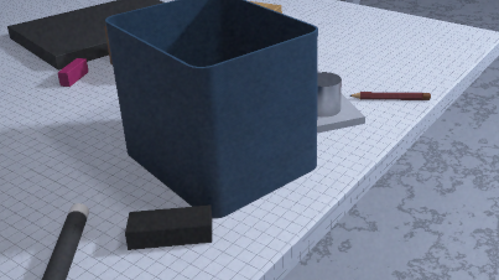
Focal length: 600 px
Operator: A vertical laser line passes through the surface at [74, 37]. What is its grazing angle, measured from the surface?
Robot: around 90°
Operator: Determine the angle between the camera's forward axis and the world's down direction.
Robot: around 59°
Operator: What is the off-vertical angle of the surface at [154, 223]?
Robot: around 89°
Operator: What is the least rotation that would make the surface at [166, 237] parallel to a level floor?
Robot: around 90°
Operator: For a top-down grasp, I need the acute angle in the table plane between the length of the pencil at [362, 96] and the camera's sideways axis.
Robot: around 7°
